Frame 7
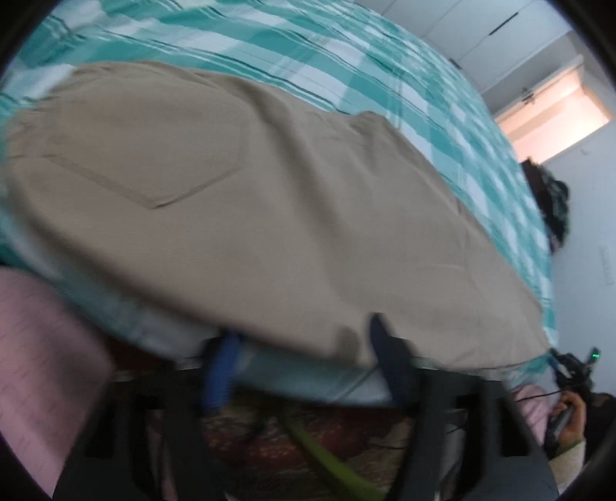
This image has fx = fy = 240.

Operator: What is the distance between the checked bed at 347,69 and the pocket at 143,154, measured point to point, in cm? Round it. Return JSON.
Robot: {"value_cm": 36}
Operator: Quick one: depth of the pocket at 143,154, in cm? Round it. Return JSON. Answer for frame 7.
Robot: {"value_cm": 11}
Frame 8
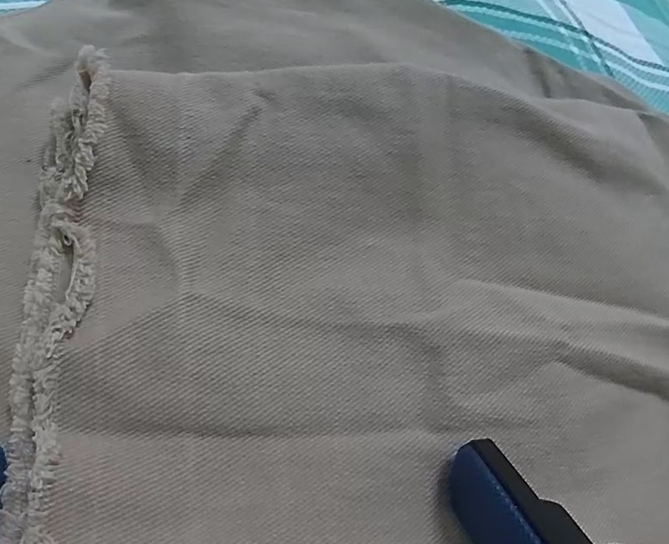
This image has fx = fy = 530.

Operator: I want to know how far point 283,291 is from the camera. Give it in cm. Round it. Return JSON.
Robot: {"value_cm": 12}
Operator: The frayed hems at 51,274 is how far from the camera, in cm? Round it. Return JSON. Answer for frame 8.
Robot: {"value_cm": 11}
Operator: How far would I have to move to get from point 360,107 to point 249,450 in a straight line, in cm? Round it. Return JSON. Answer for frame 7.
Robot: {"value_cm": 77}
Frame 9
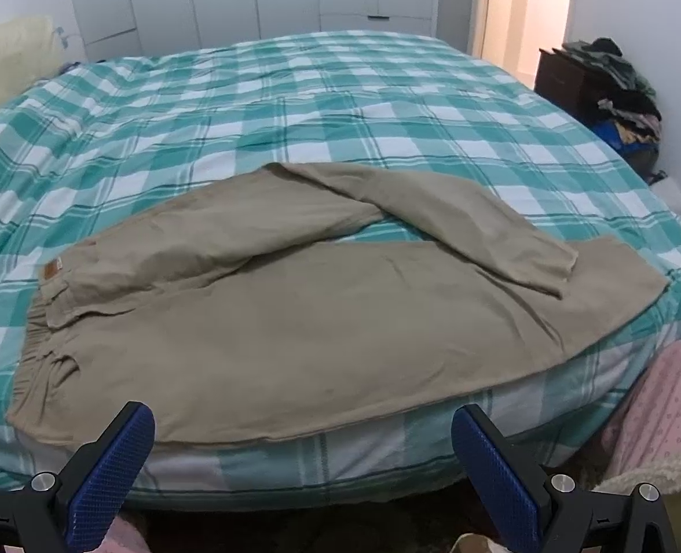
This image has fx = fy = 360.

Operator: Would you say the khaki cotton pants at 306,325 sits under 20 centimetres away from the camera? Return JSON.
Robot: {"value": false}
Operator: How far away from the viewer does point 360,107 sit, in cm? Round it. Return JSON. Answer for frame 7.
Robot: {"value_cm": 28}
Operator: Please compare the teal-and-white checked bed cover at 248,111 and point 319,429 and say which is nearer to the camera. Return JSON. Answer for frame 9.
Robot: {"value": "point 319,429"}
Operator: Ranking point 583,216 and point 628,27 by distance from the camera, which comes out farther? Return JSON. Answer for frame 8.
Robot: {"value": "point 628,27"}
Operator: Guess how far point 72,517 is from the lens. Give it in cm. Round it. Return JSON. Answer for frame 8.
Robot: {"value_cm": 8}
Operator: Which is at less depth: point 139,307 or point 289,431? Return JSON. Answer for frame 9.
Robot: {"value": "point 289,431"}
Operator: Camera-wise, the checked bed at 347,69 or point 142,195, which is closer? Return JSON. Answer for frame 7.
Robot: {"value": "point 142,195"}
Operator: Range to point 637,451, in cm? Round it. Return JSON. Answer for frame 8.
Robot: {"value_cm": 12}
